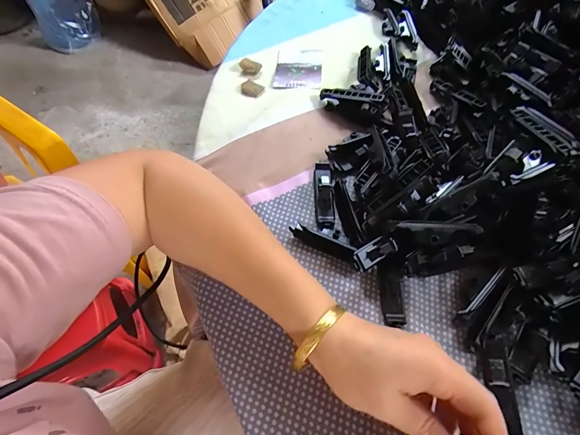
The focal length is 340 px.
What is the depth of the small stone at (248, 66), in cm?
44.0
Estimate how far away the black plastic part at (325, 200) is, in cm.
33.9
